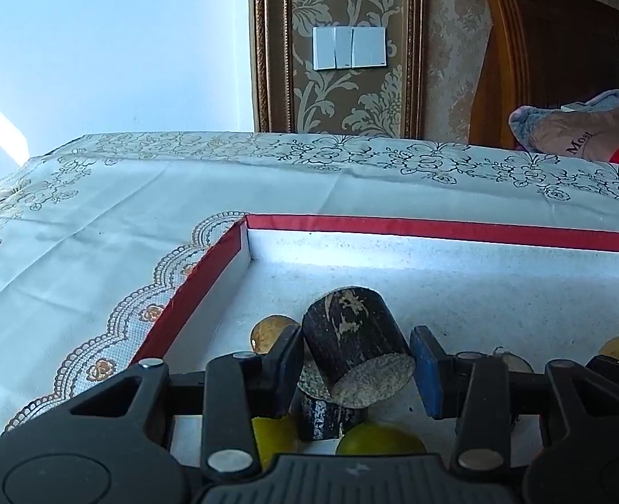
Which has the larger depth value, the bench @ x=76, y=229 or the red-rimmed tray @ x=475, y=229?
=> the bench
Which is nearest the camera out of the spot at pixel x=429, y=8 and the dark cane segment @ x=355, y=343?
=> the dark cane segment @ x=355, y=343
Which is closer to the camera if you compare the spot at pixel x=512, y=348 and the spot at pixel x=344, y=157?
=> the spot at pixel x=512, y=348
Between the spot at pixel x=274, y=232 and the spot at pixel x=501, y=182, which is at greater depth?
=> the spot at pixel x=501, y=182
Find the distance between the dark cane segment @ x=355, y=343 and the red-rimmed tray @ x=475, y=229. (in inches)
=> 6.4 in
